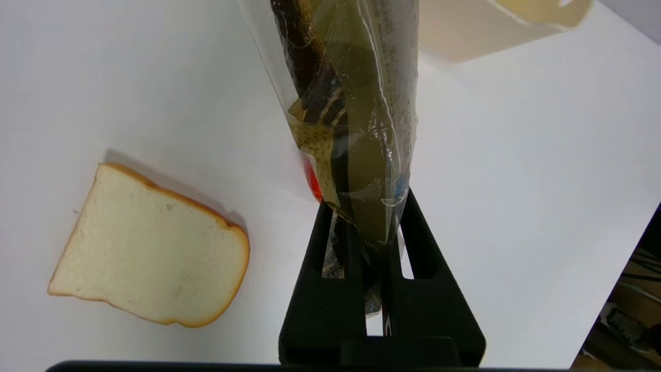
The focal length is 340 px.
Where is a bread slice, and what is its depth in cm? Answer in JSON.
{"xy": [155, 259], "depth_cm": 27.0}
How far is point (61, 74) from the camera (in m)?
0.259
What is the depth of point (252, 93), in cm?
28.8
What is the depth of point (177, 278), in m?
0.276
